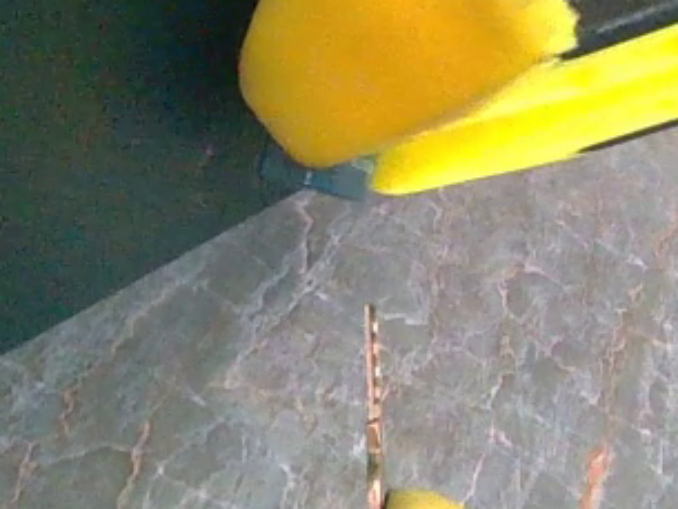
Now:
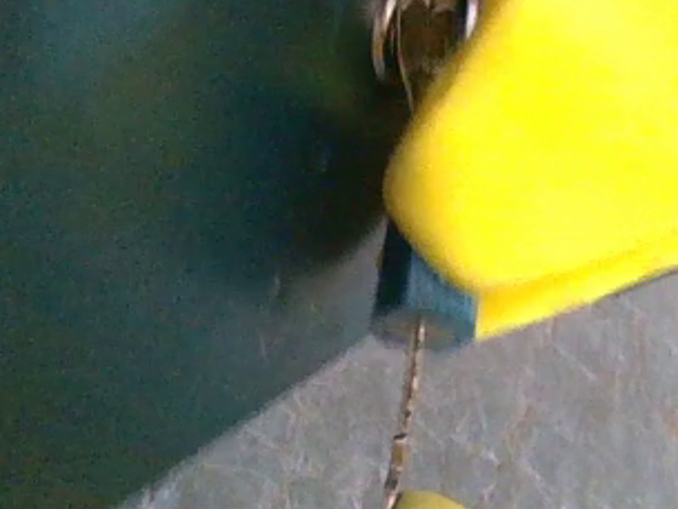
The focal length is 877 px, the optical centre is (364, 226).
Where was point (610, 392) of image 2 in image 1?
out of view
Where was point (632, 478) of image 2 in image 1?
out of view
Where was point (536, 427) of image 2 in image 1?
out of view
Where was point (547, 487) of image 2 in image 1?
out of view
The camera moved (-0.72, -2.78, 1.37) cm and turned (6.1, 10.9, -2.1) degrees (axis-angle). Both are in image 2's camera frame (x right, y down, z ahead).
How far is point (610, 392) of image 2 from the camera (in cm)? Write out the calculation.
Same point in image 1: out of view, so can't triangulate
Depth ≈ 34.7 cm
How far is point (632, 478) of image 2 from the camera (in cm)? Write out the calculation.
Same point in image 1: out of view, so can't triangulate
Depth ≈ 31.6 cm
